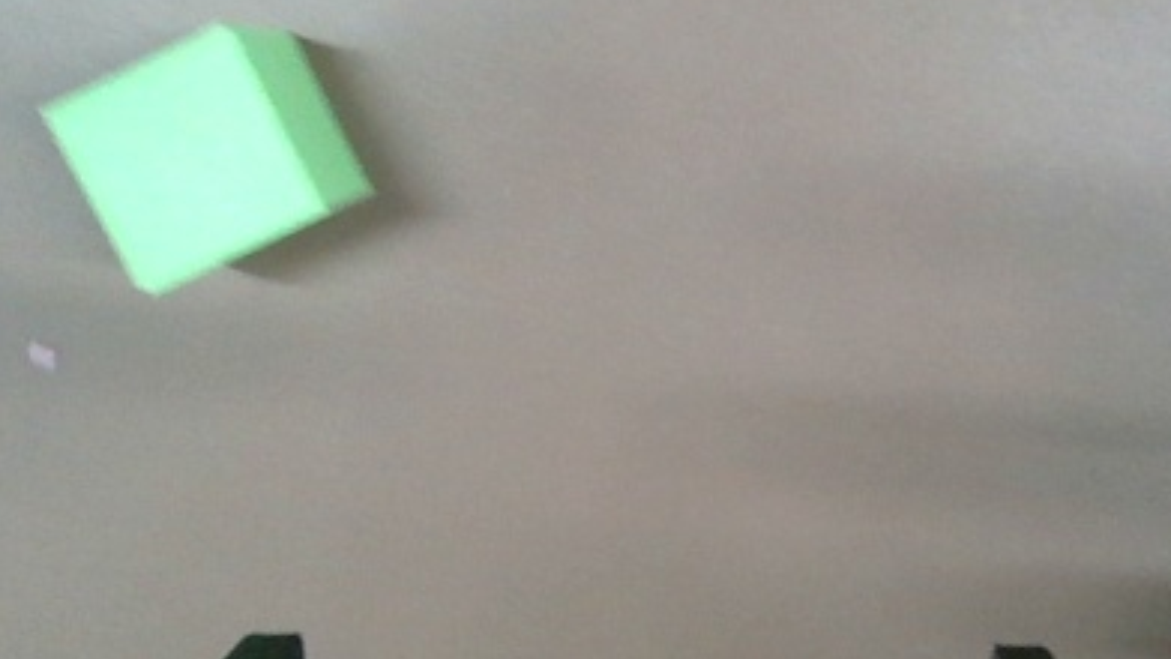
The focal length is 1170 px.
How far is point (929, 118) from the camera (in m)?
0.416
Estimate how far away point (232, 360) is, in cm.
41.5
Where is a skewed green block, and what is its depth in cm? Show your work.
Location: (205, 154)
Endpoints: (92, 206), (321, 96)
Size in the image = sqrt((321 - 92)**2 + (206 - 96)**2) = 254 px
True size ~ 7.8 cm
Distance = focal length * true size / size in the image = 1170 * 7.8 / 254 = 35.9 cm
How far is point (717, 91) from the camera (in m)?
0.410
